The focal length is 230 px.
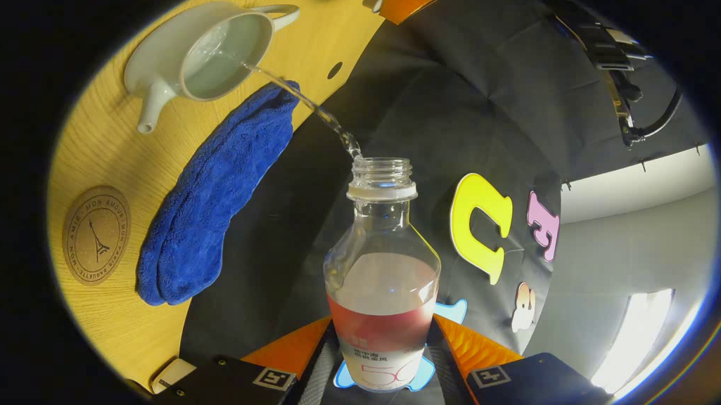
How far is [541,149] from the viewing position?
697 mm

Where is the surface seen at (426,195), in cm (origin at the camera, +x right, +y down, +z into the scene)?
(17.7, -2.4, 58.7)

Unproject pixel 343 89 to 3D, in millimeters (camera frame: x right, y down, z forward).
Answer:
(-55, -366, 569)

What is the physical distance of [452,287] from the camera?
0.520 meters

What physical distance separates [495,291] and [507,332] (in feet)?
0.711

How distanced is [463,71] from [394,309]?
2.756 feet

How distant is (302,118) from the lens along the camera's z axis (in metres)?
0.494

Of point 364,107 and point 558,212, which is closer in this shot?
point 364,107

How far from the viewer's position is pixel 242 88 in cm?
19.8

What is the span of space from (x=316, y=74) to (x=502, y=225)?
2.429 feet

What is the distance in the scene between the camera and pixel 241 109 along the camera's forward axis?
0.218 metres

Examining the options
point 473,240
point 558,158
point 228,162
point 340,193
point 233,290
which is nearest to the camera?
point 228,162

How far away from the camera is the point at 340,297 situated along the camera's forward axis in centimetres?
8.4

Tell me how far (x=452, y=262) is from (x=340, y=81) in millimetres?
637

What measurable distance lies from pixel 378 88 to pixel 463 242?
1.823 ft

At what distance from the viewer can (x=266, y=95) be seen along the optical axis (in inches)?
9.51

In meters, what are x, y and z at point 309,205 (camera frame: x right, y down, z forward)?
(-0.106, 0.007, 0.463)

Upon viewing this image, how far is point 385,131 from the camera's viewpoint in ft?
1.974

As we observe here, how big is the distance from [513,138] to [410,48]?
20.31 inches

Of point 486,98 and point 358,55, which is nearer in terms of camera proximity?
point 358,55

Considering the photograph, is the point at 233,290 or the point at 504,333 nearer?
the point at 233,290

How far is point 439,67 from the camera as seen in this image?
58.7cm

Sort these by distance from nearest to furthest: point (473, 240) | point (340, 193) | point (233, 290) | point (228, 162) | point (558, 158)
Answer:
point (228, 162) → point (233, 290) → point (340, 193) → point (473, 240) → point (558, 158)
